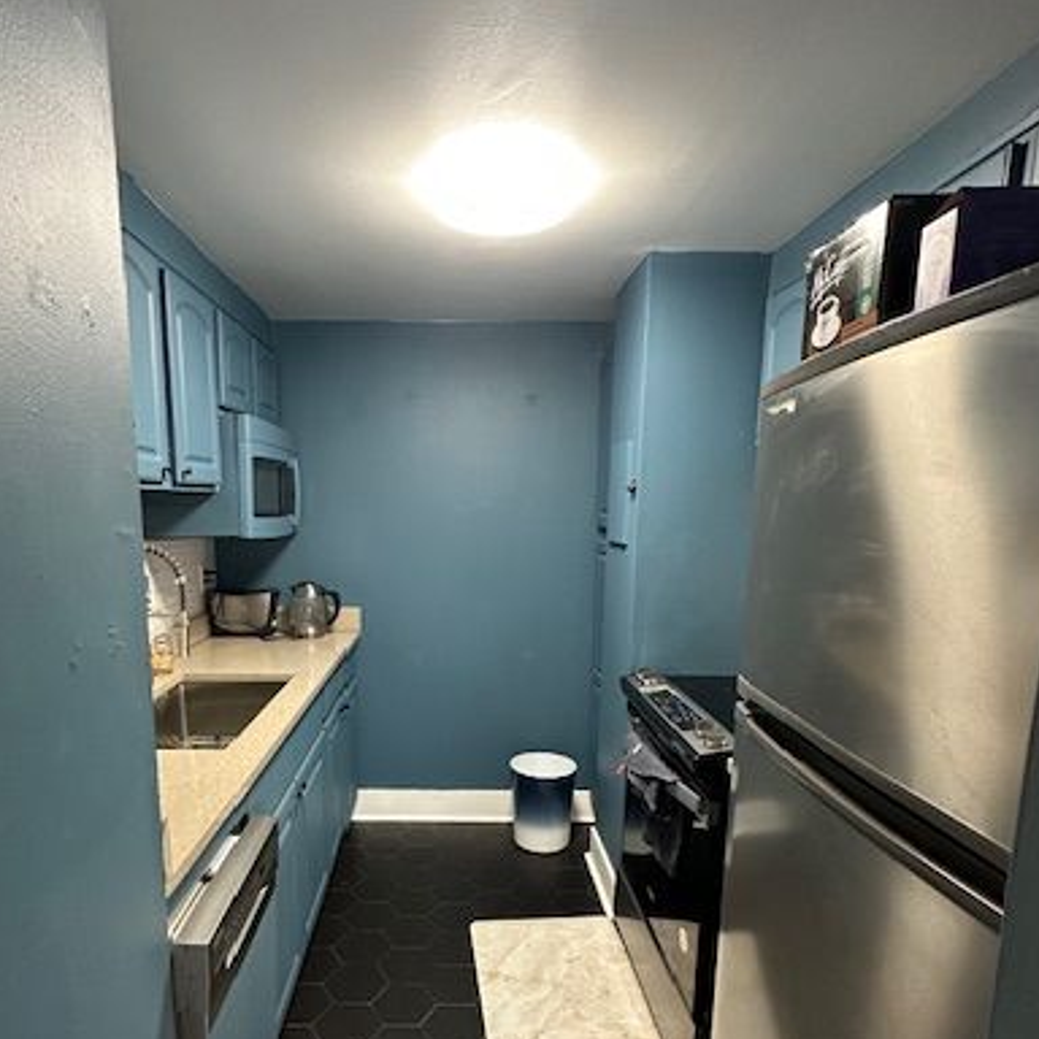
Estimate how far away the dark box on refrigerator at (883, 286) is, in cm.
105.9
